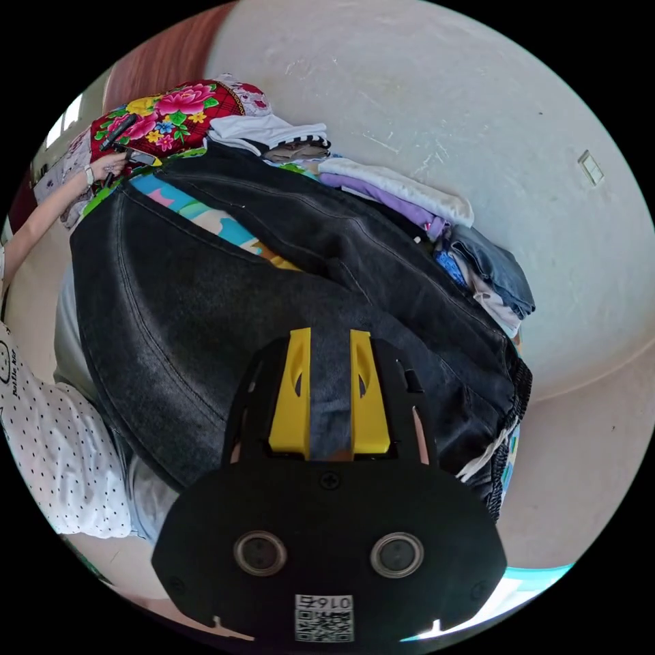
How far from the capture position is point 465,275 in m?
0.424

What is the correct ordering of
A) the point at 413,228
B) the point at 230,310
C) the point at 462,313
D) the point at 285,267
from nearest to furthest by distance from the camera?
1. the point at 230,310
2. the point at 285,267
3. the point at 462,313
4. the point at 413,228

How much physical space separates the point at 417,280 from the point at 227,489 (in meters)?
0.399

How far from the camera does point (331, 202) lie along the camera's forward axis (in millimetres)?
428

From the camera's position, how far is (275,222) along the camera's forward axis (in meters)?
0.334

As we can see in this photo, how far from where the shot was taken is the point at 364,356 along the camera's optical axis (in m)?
0.095

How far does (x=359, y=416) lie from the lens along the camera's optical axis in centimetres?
6.8

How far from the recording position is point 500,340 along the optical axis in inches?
13.78

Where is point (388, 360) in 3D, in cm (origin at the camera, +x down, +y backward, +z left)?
(1.4, -9.1, -2.9)

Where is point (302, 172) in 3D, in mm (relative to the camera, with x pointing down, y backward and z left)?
(-518, -495, 89)

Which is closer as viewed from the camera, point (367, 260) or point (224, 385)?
point (224, 385)

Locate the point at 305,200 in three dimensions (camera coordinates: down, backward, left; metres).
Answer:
(-0.321, -0.401, 0.060)

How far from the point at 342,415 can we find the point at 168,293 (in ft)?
0.949

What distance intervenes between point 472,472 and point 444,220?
558 mm

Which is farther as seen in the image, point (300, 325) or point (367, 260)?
point (367, 260)

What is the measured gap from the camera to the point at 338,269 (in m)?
0.249

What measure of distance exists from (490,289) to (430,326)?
255 mm

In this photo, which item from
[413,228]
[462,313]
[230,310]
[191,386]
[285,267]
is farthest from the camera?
[413,228]

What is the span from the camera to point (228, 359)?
0.203 meters

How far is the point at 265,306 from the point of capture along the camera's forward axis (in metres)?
0.229

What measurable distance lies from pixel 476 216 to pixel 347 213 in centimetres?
54.8

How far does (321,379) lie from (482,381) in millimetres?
284
